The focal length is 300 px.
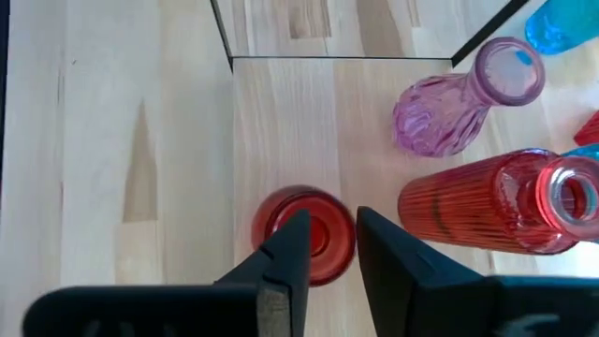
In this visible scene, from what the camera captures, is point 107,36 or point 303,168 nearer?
point 303,168

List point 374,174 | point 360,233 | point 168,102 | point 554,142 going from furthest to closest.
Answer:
point 554,142, point 168,102, point 374,174, point 360,233

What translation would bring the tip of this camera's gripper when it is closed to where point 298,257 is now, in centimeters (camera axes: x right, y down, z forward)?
(-1.2, 0.1, -4.1)

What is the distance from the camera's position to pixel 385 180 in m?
0.26

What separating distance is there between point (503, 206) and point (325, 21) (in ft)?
0.85

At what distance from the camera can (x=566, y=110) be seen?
330mm

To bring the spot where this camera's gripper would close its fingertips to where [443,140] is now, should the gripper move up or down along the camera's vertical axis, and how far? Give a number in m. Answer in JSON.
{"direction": "up", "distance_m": 0.038}

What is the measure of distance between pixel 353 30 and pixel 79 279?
354 millimetres

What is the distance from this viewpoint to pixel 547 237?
0.14 metres

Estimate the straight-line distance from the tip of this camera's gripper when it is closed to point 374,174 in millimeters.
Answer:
154

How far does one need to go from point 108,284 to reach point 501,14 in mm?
385

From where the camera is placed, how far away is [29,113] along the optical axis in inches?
11.05

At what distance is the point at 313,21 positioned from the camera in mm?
321

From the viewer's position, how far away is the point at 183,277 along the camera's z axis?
27.0cm

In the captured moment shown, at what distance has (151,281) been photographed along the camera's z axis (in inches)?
10.50

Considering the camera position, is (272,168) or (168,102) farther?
(168,102)

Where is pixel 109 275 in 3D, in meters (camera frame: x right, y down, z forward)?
(-0.172, 0.094, 0.265)

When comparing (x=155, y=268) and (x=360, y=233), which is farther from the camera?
(x=155, y=268)

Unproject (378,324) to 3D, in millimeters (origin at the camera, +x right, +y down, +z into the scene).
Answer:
(20, 42, 82)

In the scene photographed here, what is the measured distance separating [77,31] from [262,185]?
249 mm

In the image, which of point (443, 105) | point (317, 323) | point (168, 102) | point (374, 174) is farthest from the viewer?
point (168, 102)

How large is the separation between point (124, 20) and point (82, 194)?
6.97 inches

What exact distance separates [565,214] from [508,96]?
6.1 centimetres

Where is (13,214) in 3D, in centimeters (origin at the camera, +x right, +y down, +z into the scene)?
(-25.8, 4.1, 26.6)

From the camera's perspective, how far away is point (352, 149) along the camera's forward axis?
25.7cm

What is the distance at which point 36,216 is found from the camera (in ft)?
0.88

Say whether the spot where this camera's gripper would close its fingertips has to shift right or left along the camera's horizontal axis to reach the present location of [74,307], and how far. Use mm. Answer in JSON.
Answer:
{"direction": "left", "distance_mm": 38}
